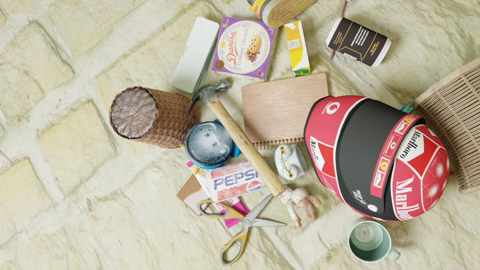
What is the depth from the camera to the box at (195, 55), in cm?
90.5
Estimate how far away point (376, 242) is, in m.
0.691
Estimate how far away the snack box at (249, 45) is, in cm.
87.5
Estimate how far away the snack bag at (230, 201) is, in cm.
86.7
